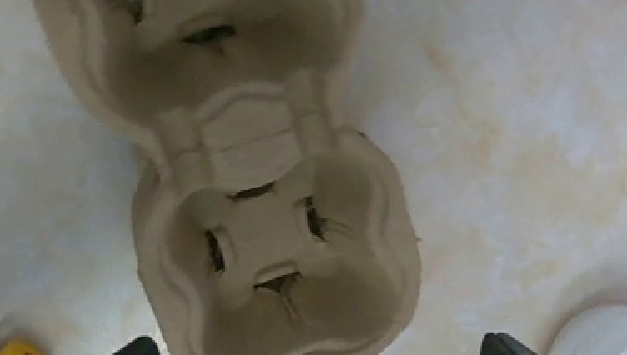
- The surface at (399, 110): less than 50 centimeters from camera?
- yes
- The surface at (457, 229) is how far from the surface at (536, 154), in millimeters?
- 58 millimeters
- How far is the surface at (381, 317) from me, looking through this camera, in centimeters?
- 29.7 centimeters
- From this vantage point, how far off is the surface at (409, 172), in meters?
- 0.371 meters
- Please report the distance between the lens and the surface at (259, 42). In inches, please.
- 11.1 inches
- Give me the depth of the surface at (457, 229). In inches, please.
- 15.2 inches
